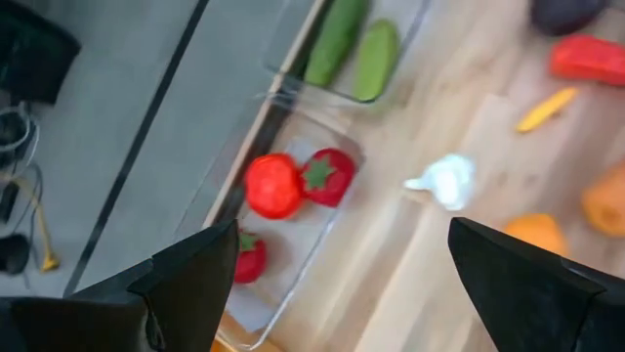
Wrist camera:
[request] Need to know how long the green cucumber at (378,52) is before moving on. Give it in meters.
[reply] roughly 0.105 m
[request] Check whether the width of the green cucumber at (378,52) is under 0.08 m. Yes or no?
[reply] yes
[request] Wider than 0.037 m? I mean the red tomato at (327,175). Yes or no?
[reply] yes
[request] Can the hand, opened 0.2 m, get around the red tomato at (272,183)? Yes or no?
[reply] yes
